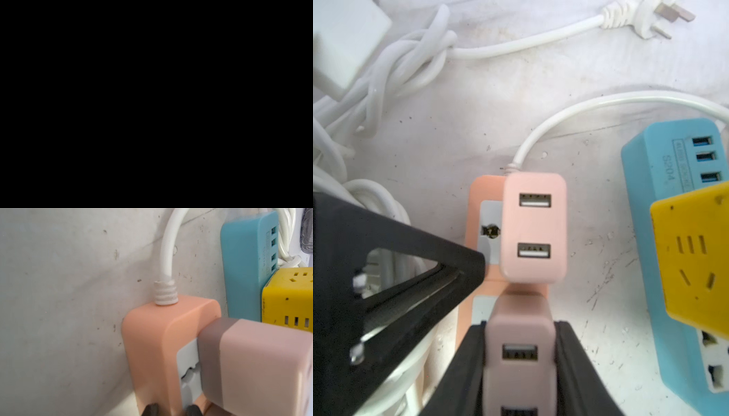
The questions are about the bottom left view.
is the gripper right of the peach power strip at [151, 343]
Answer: yes
